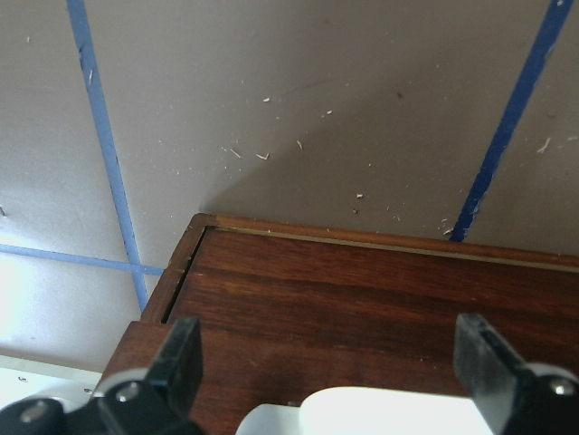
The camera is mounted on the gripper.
**Question:** Determine the distance from the point at (x=483, y=175) to the handle @ (x=389, y=409). Use mm. Reply in plain English.
**Answer:** I get 148 millimetres.

**Question:** What's the depth of the handle @ (x=389, y=409) in this frame in mm? Reply in plain English.
**Answer:** About 195 millimetres from the camera.

**Question:** camera to the point at (x=141, y=78) distance pls
Use mm. Reply in plain English.
**Answer:** 246 millimetres, roughly.

**Question:** Is the point at (x=6, y=294) set back farther from the camera than the point at (x=335, y=217)?
**Answer:** Yep.

**Question:** Distance of the point at (x=204, y=119) from camera < 100 millimetres?
**Answer:** Nope.

